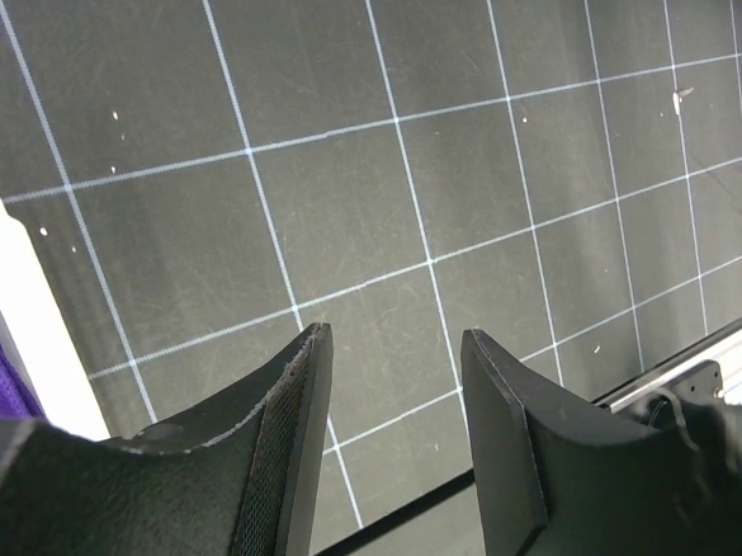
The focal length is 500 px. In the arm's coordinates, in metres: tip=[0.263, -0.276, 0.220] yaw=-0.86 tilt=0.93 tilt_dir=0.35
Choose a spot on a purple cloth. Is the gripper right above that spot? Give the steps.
Purple cloth: at (18, 404)
Spot straight below the gripper: (266, 299)
Gap right in the image ≈ -0.132 m
Gap up in the image ≈ -0.049 m
Image right, in the arm's axes = (cos(yaw), sin(yaw)) = (cos(-0.86), sin(-0.86)) = (0.652, -0.758)
Image up, in the arm's axes = (-sin(yaw), cos(yaw)) = (0.758, 0.652)
Move = gap right × image right + gap up × image up = -0.132 × (0.652, -0.758) + (-0.049) × (0.758, 0.652) = (-0.123, 0.068) m
Goal = tip + move = (0.263, -0.276) + (-0.123, 0.068) = (0.140, -0.208) m
Distance to move = √((-0.123)² + 0.068²) = 0.141 m
Lined up (within 0.02 m)? 0.141 ≥ 0.02, so no
